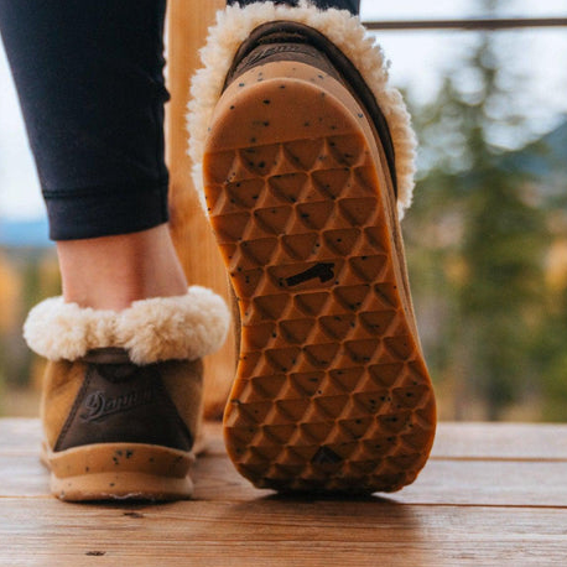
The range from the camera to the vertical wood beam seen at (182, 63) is 1.09 m.
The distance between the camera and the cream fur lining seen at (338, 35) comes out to 0.77 m.
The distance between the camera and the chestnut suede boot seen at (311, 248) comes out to 0.74 m.
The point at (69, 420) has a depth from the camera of 0.82 m.
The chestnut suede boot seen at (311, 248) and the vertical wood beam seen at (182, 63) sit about 0.37 m from each other.
